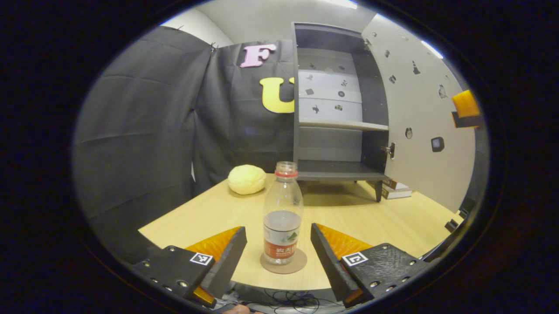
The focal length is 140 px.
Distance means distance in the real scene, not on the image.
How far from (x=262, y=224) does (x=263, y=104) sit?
2.617ft

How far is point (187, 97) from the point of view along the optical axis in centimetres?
77.5

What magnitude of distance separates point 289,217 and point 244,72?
1.13 meters

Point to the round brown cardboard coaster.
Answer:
(284, 269)

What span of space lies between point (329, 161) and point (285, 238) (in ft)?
1.88

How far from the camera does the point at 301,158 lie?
73.5 centimetres

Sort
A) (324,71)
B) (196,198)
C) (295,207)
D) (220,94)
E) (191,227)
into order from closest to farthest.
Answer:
(295,207), (191,227), (196,198), (324,71), (220,94)

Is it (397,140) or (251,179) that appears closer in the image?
(397,140)

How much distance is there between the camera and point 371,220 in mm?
351

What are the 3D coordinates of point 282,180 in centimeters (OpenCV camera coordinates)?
(0.5, 3.7, 20.2)

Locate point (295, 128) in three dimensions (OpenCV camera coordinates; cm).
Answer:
(5.3, -11.1, 44.5)

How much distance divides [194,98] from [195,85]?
5.45 inches

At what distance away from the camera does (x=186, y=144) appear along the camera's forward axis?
2.653ft

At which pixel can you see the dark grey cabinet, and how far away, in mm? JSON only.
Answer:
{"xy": [338, 109], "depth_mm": 674}

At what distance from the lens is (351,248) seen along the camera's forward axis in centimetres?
8.5

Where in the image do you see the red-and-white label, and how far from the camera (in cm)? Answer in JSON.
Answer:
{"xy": [283, 214], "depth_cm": 18.7}

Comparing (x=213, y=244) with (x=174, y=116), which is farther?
(x=174, y=116)

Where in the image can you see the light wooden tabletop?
(393, 222)

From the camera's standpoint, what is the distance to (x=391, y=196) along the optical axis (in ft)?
1.54

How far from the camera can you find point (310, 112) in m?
0.70

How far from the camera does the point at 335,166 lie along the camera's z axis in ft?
1.94
